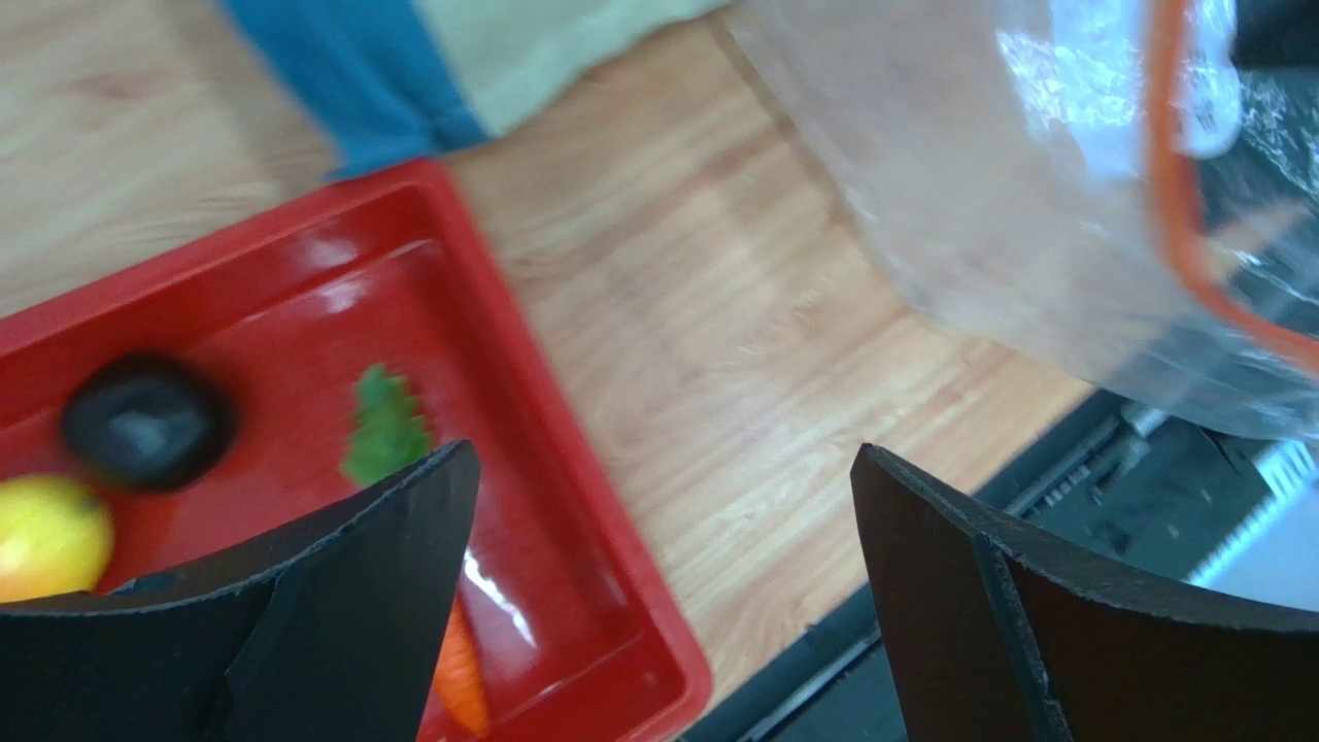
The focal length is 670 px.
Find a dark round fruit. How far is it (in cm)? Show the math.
Location: (148, 424)
Opposite edges: (97, 372), (200, 475)
Span in pixels = √((200 - 97)² + (475 - 372)²) = 146 px
True span ≈ 6.0 cm
Depth = focal length × true span / span in pixels = 670 × 6.0 / 146 = 27.5 cm
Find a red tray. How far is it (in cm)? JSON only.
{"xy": [350, 281], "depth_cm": 35.6}
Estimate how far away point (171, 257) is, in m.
0.27
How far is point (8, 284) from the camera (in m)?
0.32
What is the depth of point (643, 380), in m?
0.39
